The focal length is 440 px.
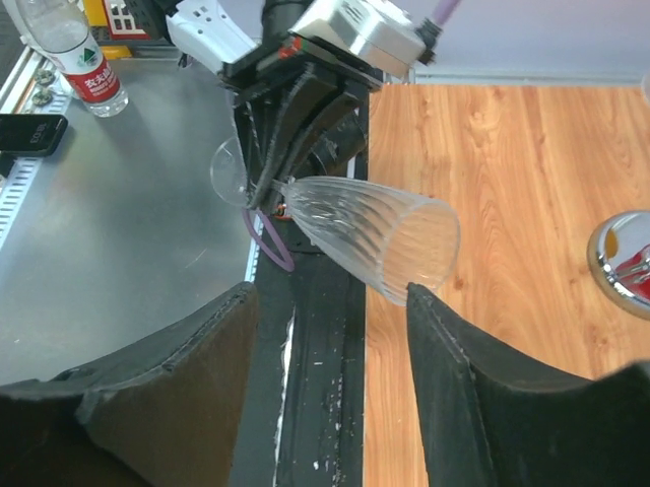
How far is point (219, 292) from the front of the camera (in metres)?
0.552

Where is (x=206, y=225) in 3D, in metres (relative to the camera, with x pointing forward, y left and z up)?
(0.597, 0.159, 0.024)

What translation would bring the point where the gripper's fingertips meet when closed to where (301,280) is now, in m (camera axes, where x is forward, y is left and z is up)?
(0.399, 0.031, -0.029)

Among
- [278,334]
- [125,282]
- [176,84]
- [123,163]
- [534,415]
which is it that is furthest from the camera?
[176,84]

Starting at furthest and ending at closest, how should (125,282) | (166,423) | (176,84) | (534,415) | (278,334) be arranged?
(176,84) > (125,282) > (278,334) > (166,423) > (534,415)

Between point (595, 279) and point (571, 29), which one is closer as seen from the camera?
point (595, 279)

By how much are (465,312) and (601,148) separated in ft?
1.112

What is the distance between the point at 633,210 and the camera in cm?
54.6

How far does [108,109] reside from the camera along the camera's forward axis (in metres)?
0.689

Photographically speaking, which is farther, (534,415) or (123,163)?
(123,163)

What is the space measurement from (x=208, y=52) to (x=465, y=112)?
0.387 metres

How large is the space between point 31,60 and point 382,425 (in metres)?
0.827

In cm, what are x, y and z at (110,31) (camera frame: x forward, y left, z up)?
(71.0, 34.4, 34.0)

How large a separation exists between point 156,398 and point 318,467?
432 mm

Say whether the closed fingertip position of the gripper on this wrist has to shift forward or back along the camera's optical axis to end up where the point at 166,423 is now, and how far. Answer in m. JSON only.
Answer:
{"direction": "back", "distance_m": 0.071}

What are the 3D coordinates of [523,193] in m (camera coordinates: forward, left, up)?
(0.588, -0.275, 0.069)

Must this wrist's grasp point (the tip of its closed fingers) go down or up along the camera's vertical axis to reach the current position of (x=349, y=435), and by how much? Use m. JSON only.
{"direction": "down", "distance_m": 0.189}

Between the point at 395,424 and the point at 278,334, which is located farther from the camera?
the point at 278,334

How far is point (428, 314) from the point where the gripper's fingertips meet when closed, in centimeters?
4.6

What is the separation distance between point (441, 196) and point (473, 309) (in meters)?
0.166

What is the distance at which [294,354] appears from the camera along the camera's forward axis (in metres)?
0.508

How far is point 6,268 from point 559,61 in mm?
909

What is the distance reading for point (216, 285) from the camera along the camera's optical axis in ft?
1.823

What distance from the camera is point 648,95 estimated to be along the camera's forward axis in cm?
35.9

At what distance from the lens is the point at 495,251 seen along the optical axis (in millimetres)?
551

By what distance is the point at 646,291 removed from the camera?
494 millimetres

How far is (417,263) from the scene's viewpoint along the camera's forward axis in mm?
223
